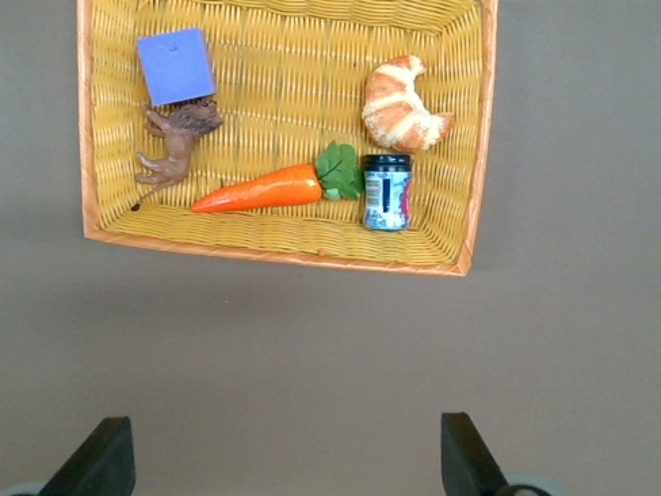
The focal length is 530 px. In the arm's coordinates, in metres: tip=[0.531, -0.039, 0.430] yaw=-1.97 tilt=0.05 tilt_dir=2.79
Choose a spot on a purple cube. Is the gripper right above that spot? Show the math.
Purple cube: pixel (175, 60)
Spot straight below the gripper: (309, 224)
Gap right in the image: about -0.122 m
Gap up in the image: about 0.167 m
Image right, in the arm's axes = (cos(yaw), sin(yaw)) = (cos(-1.97), sin(-1.97)) = (-0.389, -0.921)
Image up, in the arm's axes = (-sin(yaw), cos(yaw)) = (0.921, -0.389)
Move = gap right * image right + gap up * image up = -0.122 * (-0.389, -0.921) + 0.167 * (0.921, -0.389) = (0.201, 0.047) m
New position = tip + move = (0.531, -0.039) + (0.201, 0.047) = (0.732, 0.008) m
Length of the move = sqrt(0.201^2 + 0.047^2) = 0.206 m
Lined up (within 0.02 m)? 0.206 >= 0.02, so no
